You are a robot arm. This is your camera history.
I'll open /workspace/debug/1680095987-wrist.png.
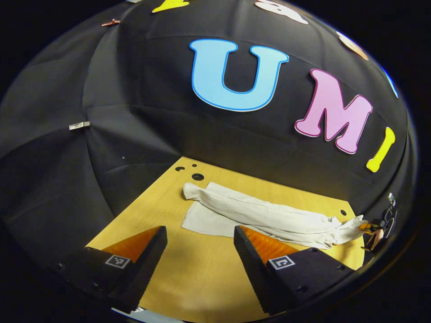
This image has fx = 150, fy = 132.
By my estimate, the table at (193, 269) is 250 mm from the camera.
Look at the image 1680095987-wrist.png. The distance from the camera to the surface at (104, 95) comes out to 442 mm.
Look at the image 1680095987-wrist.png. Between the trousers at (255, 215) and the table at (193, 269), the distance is 301 mm.
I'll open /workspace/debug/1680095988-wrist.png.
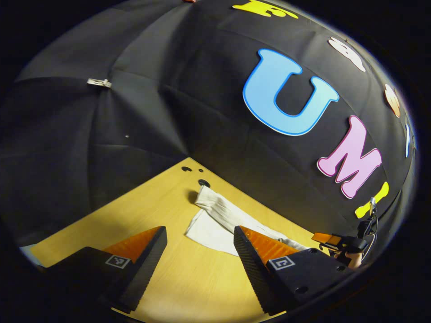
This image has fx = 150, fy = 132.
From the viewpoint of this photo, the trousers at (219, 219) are 416 mm away.
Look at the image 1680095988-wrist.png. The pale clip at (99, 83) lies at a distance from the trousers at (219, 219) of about 714 mm.
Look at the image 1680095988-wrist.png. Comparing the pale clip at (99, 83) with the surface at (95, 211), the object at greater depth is the pale clip at (99, 83).
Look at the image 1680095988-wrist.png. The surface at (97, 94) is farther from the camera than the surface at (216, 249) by 58 mm.
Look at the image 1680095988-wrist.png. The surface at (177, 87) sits 515 mm from the camera.
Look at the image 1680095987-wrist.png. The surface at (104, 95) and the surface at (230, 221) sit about 792 mm from each other.
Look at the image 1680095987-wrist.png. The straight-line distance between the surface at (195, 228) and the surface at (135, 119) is 607 mm.
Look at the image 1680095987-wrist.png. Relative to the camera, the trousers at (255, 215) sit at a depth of 467 mm.
